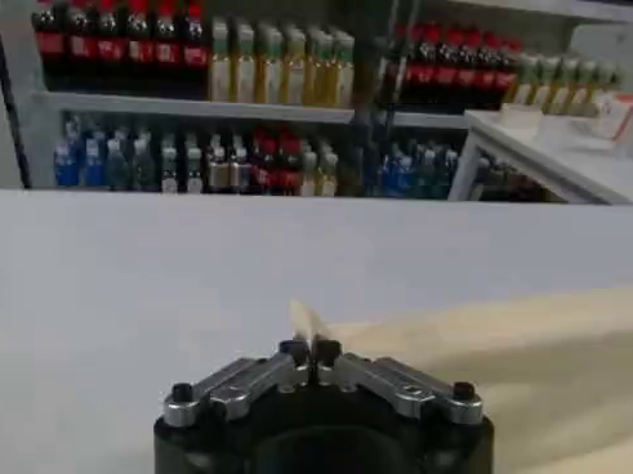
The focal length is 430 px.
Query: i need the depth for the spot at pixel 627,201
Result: The camera is 77.8 cm from the spot at pixel 627,201.
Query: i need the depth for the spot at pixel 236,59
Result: The camera is 117.3 cm from the spot at pixel 236,59.
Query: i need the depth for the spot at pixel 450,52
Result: The camera is 134.0 cm from the spot at pixel 450,52.
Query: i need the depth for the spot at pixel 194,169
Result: The camera is 128.0 cm from the spot at pixel 194,169.
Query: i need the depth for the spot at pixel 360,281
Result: The camera is 42.6 cm from the spot at pixel 360,281.
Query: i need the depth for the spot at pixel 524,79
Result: The camera is 143.6 cm from the spot at pixel 524,79.
